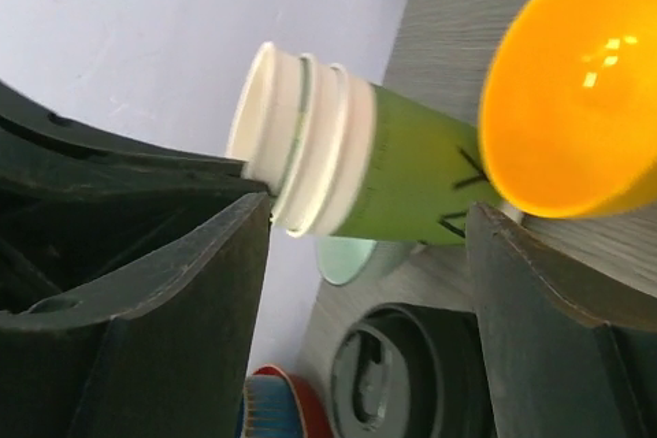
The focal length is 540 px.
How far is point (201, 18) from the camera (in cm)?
52.3
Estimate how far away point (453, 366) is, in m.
0.26
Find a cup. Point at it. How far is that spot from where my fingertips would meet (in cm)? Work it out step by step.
Where the fingertips would meet: pixel (365, 216), depth ~ 14.9 cm
Cup: pixel (378, 166), depth ~ 23.7 cm
Forward = object depth - fingertip depth = 23.7 - 14.9 = 8.8 cm
Right of the fingertips ~ 0.4 cm
Down from the fingertips ~ -1.1 cm
Total distance = sqrt(forward**2 + right**2 + down**2) = sqrt(8.8**2 + 0.4**2 + (-1.1)**2) = 8.9 cm
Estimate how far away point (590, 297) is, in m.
0.08
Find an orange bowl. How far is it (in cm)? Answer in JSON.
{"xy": [609, 91], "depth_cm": 24.1}
